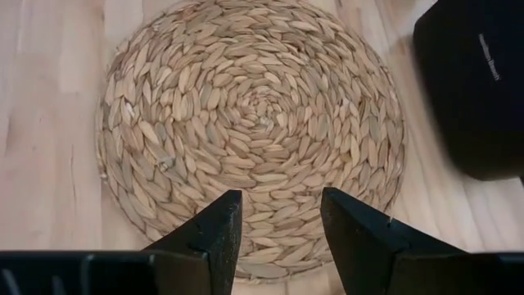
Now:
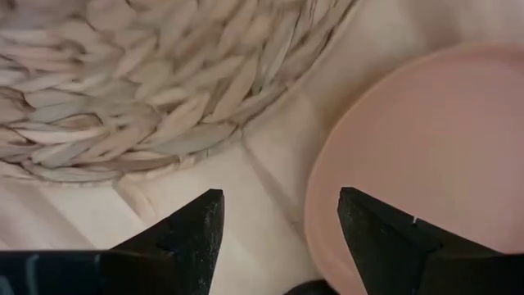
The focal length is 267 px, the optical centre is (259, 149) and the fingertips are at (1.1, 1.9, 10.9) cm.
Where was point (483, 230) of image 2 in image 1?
out of view
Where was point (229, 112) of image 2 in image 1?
[290, 263]
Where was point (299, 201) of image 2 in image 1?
out of view
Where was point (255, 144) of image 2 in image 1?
[292, 289]
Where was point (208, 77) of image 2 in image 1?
[287, 241]
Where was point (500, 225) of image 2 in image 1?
out of view
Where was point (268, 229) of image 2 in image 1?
out of view
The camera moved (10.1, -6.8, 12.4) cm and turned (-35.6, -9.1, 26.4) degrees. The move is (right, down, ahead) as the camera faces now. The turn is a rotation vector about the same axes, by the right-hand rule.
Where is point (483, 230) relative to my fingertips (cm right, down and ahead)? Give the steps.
Same point in image 1: out of view, so can't triangulate
Estimated depth ≈ 18.5 cm
Right of the camera ≈ 15.8 cm
Down from the camera ≈ 5.7 cm
Offset = (right, down, depth) - fingertips = (15.8, 5.7, 18.5) - (1.1, 1.9, 10.9) = (14.7, 3.8, 7.6) cm
If I closed now, would that point be between the fingertips? no
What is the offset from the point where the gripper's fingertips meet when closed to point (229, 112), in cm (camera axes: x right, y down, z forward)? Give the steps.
Same point in image 1: (290, 263)
Lens distortion: small
Without the rotation = (290, 263) rotated by (35.6, 9.1, -26.4) degrees = (341, 60)
Shift in x = 341 - 229 = 112 px
Pixels from centre = 341 - 259 = 82 px
Depth = (focal length * move right - pixels from centre * move ahead) / shift = (267 * 10.1 - 82 * 12.4) / 112 = (2696.7 - 1016.8) / 112 = 1679.9 / 112 = 15.0 cm
Right of the camera = (x - centre x) * depth / focal length = (229 - 259) * 15.0 / 267 = -1.7 cm
Down from the camera = (y - centre y) * depth / focal length = (112 - 149) * 15.0 / 267 = -2.1 cm
Offset = (right, down, depth) - fingertips = (-1.7, -2.1, 15.0) - (1.1, 1.9, 10.9) = (-2.8, -4.0, 4.1) cm
If I closed now, would that point be between the fingertips? no
